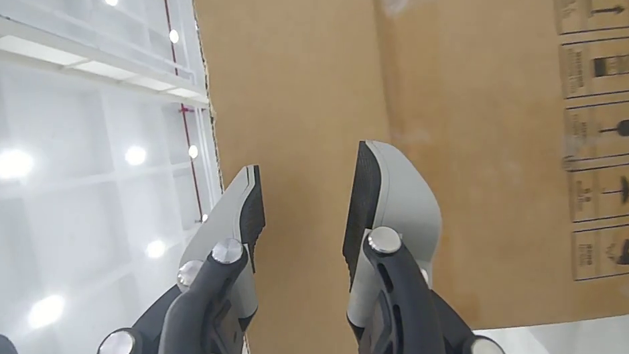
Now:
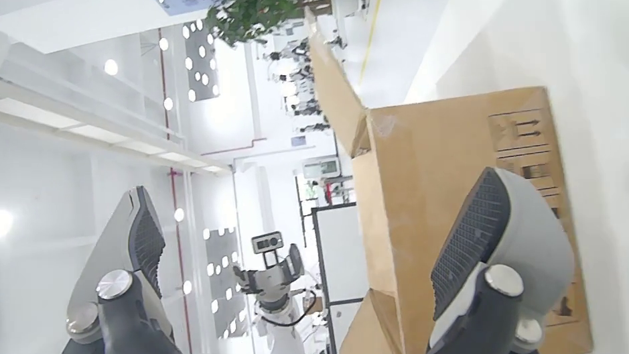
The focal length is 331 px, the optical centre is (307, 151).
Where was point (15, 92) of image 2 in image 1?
[15, 29]
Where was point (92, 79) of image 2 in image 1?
[93, 11]
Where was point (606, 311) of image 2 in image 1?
out of view
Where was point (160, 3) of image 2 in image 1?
out of view
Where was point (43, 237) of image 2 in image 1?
[65, 170]
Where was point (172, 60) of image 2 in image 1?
out of view
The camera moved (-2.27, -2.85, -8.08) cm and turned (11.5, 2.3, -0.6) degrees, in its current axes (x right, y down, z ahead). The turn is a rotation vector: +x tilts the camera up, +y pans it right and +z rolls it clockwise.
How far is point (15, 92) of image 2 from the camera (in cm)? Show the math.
In image 1: (15, 29)
Lens distortion: too large to triangulate
Estimated depth ≈ 362.2 cm
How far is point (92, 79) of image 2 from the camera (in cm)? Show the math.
In image 1: (93, 11)
Lens distortion: too large to triangulate
Estimated depth ≈ 525.6 cm
